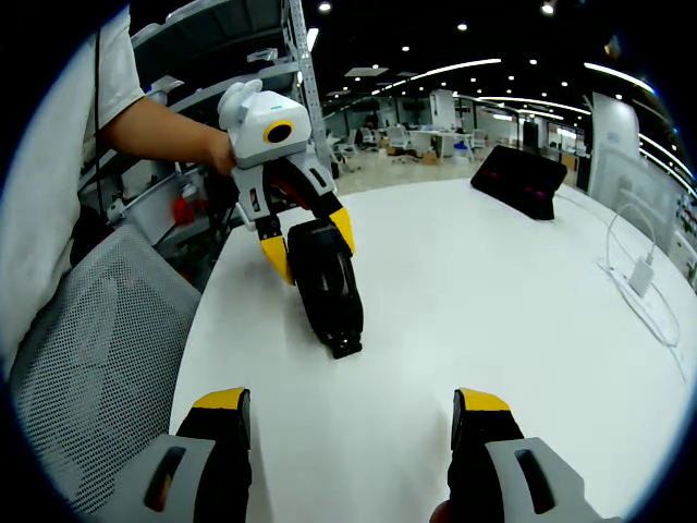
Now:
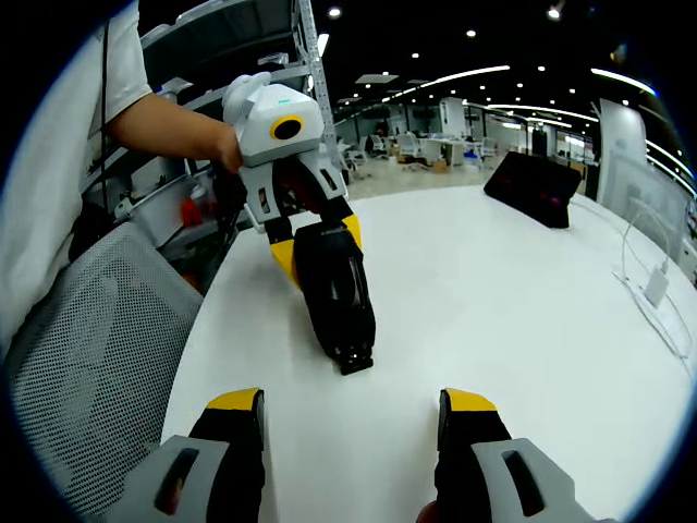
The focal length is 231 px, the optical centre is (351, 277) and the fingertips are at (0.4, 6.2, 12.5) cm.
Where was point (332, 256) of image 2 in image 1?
[321, 251]
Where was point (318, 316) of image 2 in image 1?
[311, 306]
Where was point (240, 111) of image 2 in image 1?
[235, 117]
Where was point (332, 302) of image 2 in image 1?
[323, 292]
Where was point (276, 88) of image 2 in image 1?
[267, 95]
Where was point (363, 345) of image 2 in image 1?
[352, 331]
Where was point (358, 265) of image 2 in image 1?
[346, 259]
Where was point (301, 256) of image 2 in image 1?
[294, 253]
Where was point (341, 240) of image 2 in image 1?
[330, 237]
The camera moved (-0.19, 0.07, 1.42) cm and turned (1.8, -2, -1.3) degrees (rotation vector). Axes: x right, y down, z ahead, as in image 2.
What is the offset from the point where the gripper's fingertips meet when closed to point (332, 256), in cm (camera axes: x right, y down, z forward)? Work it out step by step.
Match in image 1: (321, 251)
Lens distortion: small
Without the rotation = (321, 251) rotated by (-1.8, 2, 1.3) degrees = (330, 258)
Disparity in x = 330 − 332 = -2 px, too small to triangulate
Depth by eye ≈ 15.1 cm
Right of the camera = (x − centre x) × depth / focal length = (332 − 351) × 15.1 / 231 = -1.2 cm
Down from the camera = (y − centre y) × depth / focal length = (256 − 277) × 15.1 / 231 = -1.4 cm
From the fingertips = (right, down, depth) − fingertips = (-1.2, -1.4, 15.1) − (0.4, 6.2, 12.5) = (-1.6, -7.6, 2.6) cm
Would the fingertips close on that exact spot? no
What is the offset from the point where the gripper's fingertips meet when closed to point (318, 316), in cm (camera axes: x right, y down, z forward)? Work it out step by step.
Match in image 1: (311, 306)
Lens distortion: small
Without the rotation = (311, 306) rotated by (-1.8, 2, 1.3) degrees = (318, 312)
Disparity in y = 312 − 316 = -4 px, too small to triangulate
Depth by eye ≈ 15.6 cm
Right of the camera = (x − centre x) × depth / focal length = (318 − 351) × 15.6 / 231 = -2.2 cm
Down from the camera = (y − centre y) × depth / focal length = (316 − 277) × 15.6 / 231 = 2.6 cm
From the fingertips = (right, down, depth) − fingertips = (-2.2, 2.6, 15.6) − (0.4, 6.2, 12.5) = (-2.6, -3.6, 3.1) cm
Would the fingertips close on that exact spot? no
